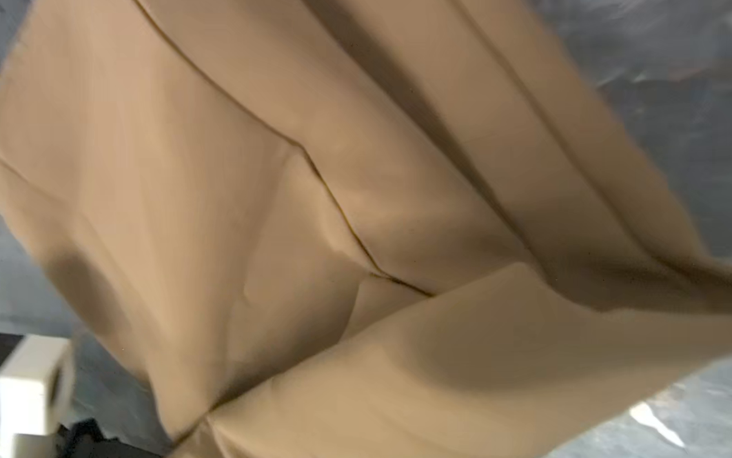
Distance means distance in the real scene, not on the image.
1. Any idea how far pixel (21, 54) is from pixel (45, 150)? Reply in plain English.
~0.038 m
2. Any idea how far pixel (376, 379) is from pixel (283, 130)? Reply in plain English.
~0.074 m
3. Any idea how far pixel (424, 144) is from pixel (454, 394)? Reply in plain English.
~0.064 m
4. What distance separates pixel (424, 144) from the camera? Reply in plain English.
Depth: 0.140 m.
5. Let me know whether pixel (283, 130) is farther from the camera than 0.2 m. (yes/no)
No.
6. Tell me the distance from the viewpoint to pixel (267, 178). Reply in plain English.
The depth is 0.150 m.
